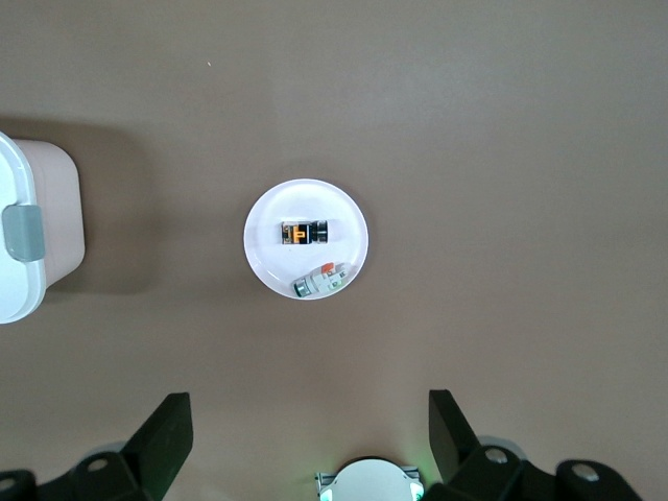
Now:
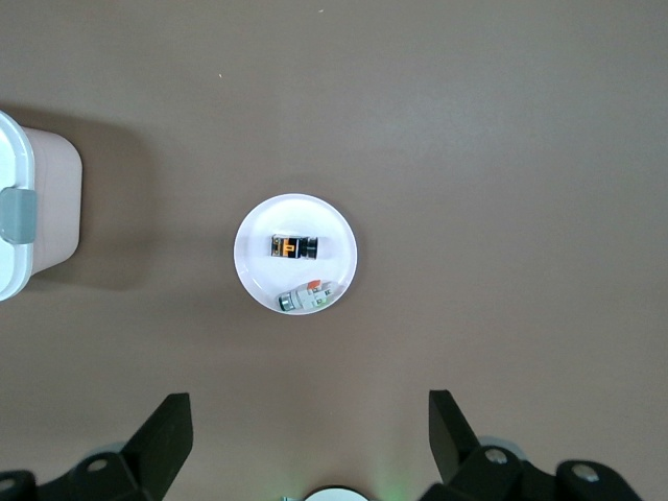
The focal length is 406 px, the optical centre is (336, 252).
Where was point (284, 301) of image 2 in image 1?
[300, 287]
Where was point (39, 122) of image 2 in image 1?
[27, 132]
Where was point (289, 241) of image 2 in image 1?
[299, 228]
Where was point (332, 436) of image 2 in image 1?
[359, 412]
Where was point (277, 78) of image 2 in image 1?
[268, 61]
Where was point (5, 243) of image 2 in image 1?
[16, 262]
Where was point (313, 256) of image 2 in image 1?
[324, 239]
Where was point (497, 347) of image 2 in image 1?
[512, 309]
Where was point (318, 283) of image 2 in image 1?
[332, 266]
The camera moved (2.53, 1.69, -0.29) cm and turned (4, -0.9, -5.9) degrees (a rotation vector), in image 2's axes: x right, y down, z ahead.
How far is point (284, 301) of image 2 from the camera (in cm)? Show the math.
Same point in image 1: (300, 287)
Lens distortion: small
Corrected for the turn = (300, 287) rotated by (-4, 0.9, 5.9) degrees = (301, 312)
Disparity in x = 301 - 284 = 17 px
Pixels from centre = 301 - 336 = -35 px
Depth = (focal length * move right - pixels from centre * move ahead) / disparity = (406 * 2.53 - (-35) * (-0.29)) / 17 = (1027.18 - 10.15) / 17 = 1017.03 / 17 = 59.8 cm
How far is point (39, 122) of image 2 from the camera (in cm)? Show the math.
Same point in image 1: (27, 132)
Lens distortion: small
Corrected for the turn = (27, 132) rotated by (-4, 0.9, 5.9) degrees = (55, 134)
Disparity in x = 55 - 39 = 16 px
Pixels from centre = 55 - 336 = -281 px
Depth = (focal length * move right - pixels from centre * move ahead) / disparity = (406 * 2.53 - (-281) * (-0.29)) / 16 = (1027.18 - 81.49) / 16 = 945.69 / 16 = 59.1 cm
